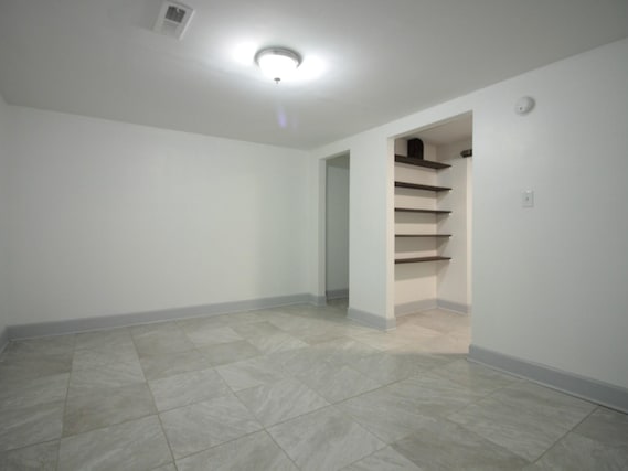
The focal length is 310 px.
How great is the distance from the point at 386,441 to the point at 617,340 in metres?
1.75

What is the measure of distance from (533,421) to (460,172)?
3.60m

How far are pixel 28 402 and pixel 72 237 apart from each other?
2.00 m

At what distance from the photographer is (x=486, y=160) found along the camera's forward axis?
9.41 feet

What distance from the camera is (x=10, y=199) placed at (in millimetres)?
3277

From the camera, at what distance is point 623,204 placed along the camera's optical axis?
2150 mm

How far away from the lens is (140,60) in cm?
239

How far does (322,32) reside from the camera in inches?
80.8

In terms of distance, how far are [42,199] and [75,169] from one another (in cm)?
47

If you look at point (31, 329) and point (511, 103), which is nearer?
point (511, 103)

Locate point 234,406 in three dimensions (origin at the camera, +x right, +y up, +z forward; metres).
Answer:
(-0.54, -1.16, 2.13)

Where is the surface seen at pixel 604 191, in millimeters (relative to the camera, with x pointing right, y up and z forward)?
(2008, 306, 2223)

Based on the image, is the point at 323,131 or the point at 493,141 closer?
the point at 493,141

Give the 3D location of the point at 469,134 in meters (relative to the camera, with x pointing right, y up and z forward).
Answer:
(2.21, 1.45, 4.53)

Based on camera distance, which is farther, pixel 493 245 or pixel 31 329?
pixel 31 329

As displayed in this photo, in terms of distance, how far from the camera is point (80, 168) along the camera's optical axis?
3.60 m

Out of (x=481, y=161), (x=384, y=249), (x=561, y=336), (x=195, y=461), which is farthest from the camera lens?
(x=384, y=249)

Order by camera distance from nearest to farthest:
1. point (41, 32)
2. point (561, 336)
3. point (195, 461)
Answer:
point (195, 461) → point (41, 32) → point (561, 336)

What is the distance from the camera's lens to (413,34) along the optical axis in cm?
208

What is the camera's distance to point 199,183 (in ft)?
14.2

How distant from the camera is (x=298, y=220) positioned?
17.2 ft

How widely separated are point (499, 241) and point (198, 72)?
2.93m

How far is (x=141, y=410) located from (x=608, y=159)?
358cm
